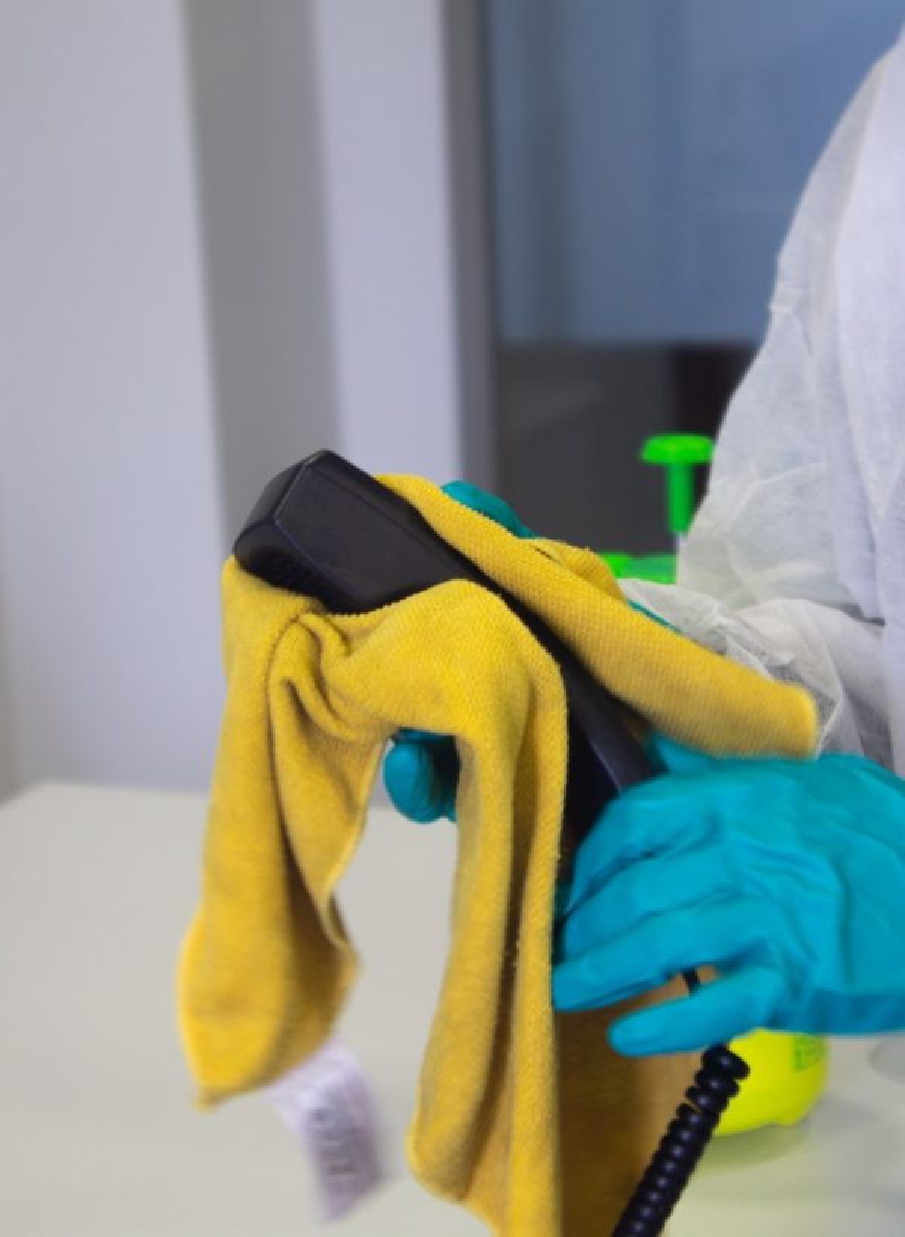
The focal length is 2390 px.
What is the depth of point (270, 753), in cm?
77.0
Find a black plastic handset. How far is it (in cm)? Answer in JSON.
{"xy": [400, 563], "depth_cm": 78.8}
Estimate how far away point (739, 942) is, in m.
0.756
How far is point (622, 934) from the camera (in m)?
0.767
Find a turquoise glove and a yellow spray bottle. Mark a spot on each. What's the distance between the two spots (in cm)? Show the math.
Turquoise glove: at (426, 750), depth ≈ 80.3 cm
Yellow spray bottle: at (765, 1050), depth ≈ 96.8 cm
Offset across the image ≈ 18.8 cm
Depth offset = 96.8 - 80.3 = 16.5 cm
Total distance = sqrt(offset across the image^2 + depth offset^2) = sqrt(18.8^2 + 16.5^2) = 25.0 cm
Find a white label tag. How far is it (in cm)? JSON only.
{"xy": [332, 1124], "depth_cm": 80.8}
